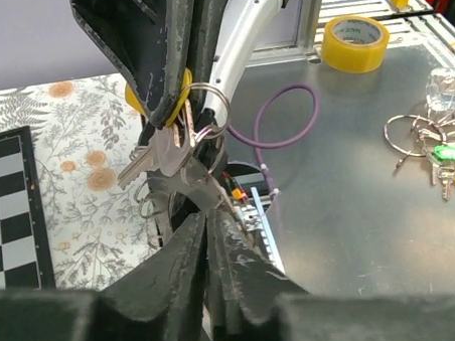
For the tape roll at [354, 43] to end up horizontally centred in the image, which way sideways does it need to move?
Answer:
Left.
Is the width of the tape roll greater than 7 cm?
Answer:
Yep.
